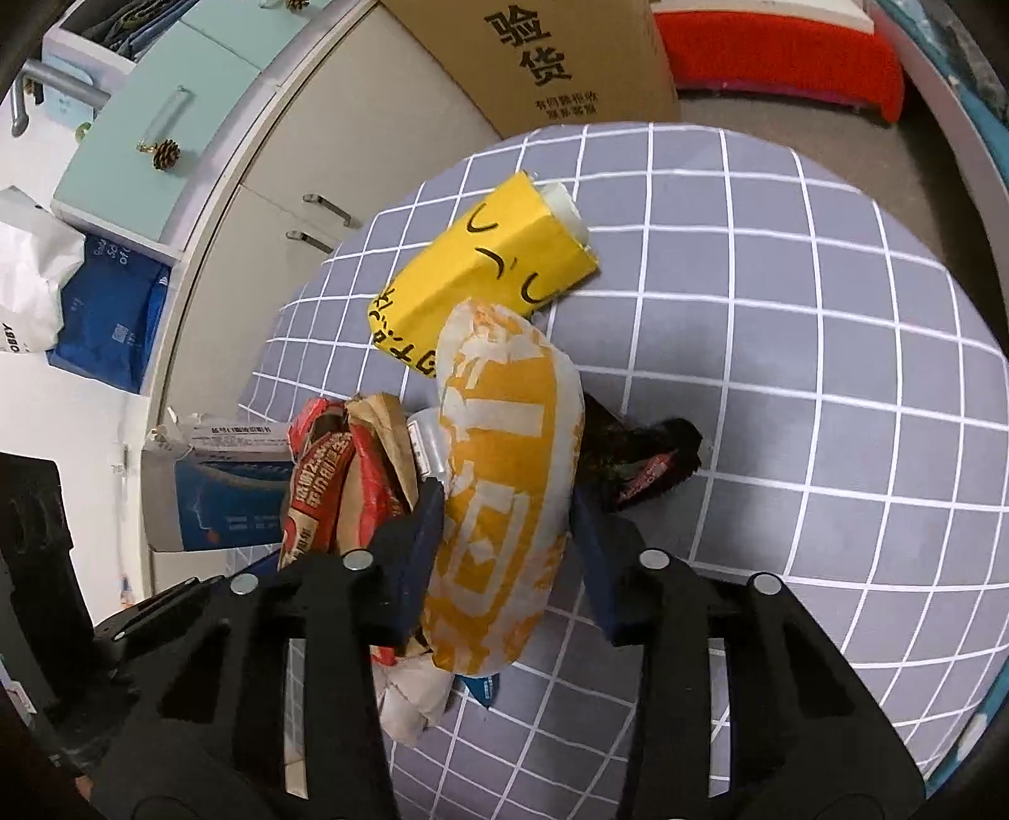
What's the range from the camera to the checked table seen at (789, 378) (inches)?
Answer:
Approximately 4.6 in
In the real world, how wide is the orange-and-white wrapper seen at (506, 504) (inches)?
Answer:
Approximately 1.4 in
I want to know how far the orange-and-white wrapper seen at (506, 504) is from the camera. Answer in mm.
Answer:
Approximately 101 mm
